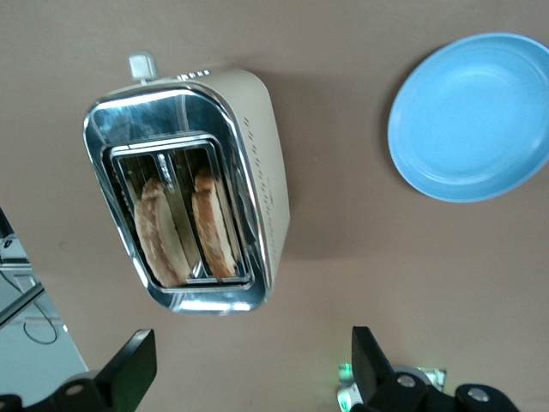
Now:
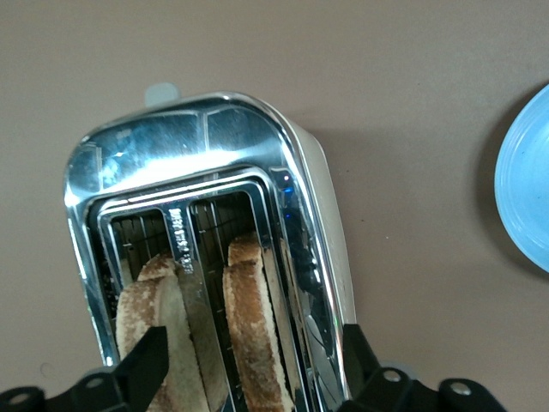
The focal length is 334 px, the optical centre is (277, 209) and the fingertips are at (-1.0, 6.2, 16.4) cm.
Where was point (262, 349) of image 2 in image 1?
[214, 236]
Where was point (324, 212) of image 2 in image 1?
[259, 153]
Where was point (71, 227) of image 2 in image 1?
[93, 162]
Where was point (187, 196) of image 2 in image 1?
[167, 147]
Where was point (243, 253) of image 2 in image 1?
[203, 183]
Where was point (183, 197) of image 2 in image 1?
[165, 148]
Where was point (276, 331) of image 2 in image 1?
[225, 226]
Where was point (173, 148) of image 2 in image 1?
[157, 118]
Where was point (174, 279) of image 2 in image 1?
[163, 196]
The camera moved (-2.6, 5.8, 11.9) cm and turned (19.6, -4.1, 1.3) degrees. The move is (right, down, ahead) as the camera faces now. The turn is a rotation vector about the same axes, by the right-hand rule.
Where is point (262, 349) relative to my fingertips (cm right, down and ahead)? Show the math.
Same point in image 1: (214, 236)
Lens distortion: small
With the camera's turn undone = (214, 236) rotated by (-19.6, 4.1, -1.3) degrees = (236, 360)
Parallax in x = 236 - 262 = -26 px
Pixels from centre = 236 - 277 = -41 px
Depth = (focal length * move right - pixels from centre * move ahead) / parallax = (334 * (-2.6) - (-41) * 11.9) / (-26) = (-868.4 - (-487.9)) / (-26) = -380.5 / (-26) = 14.6 cm
Right of the camera = (x - centre x) * depth / focal length = (262 - 277) * 14.6 / 334 = -0.7 cm
Down from the camera = (y - centre y) * depth / focal length = (349 - 209) * 14.6 / 334 = 6.1 cm
From the fingertips = (right, down, depth) - fingertips = (-0.7, 6.1, 14.6) - (-1.0, 6.2, 16.4) = (0.3, -0.1, -1.8) cm
Between the fingers? yes
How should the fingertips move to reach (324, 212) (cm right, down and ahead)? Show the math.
Same point in image 1: (259, 153)
Lens distortion: small
With the camera's turn undone = (259, 153) rotated by (-19.6, 4.1, -1.3) degrees = (283, 269)
Parallax in y = 269 - 212 = 57 px
Pixels from centre = 269 - 209 = 60 px
Depth = (focal length * move down - pixels from centre * move ahead) / parallax = (334 * 5.8 - 60 * 11.9) / 57 = (1937.2 - 714) / 57 = 1223.2 / 57 = 21.5 cm
Right of the camera = (x - centre x) * depth / focal length = (324 - 277) * 21.5 / 334 = 3.0 cm
Down from the camera = (y - centre y) * depth / focal length = (212 - 209) * 21.5 / 334 = 0.2 cm
From the fingertips = (right, down, depth) - fingertips = (3.0, 0.2, 21.5) - (-1.0, 6.2, 16.4) = (4.0, -6.0, 5.1) cm
Between the fingers? no
